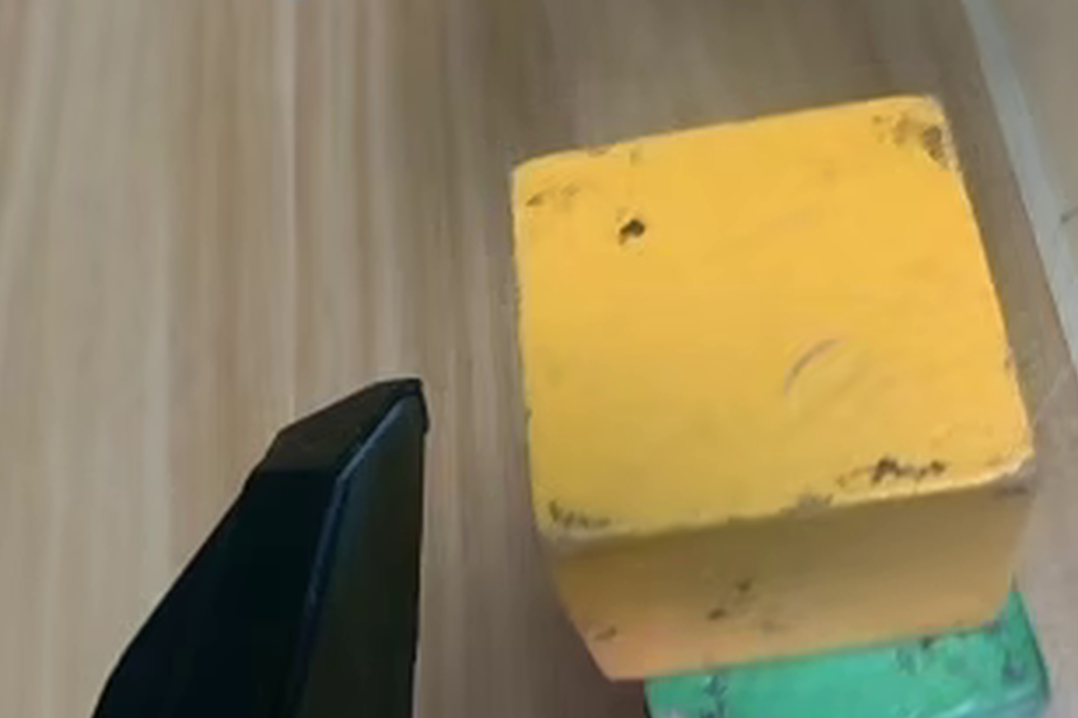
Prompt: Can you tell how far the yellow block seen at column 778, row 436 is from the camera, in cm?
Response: Around 11.0 cm

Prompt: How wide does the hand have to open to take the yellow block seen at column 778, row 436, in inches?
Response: Around 1.5 in

